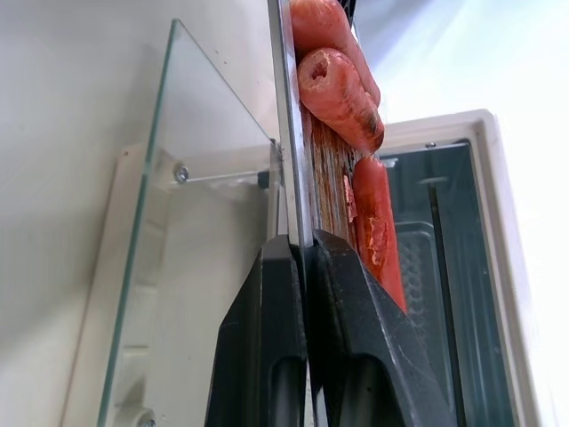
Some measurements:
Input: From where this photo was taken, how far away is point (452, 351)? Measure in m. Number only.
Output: 0.241
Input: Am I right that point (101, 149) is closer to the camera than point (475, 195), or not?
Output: yes
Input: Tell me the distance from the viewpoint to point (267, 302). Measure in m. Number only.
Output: 0.064
